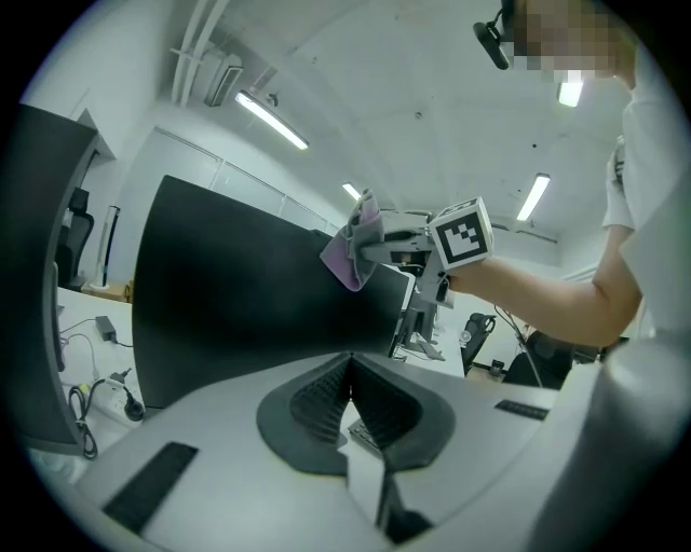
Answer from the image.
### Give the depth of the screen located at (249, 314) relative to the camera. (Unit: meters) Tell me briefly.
Somewhere near 0.20 m.

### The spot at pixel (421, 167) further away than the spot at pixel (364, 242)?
Yes

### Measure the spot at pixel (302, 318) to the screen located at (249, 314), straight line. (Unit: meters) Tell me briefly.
I get 0.08 m.

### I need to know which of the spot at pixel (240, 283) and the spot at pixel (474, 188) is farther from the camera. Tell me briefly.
The spot at pixel (474, 188) lies farther out.

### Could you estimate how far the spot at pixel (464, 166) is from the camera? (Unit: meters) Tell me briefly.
Roughly 2.21 m.

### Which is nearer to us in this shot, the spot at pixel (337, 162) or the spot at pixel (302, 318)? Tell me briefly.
The closer one is the spot at pixel (302, 318).

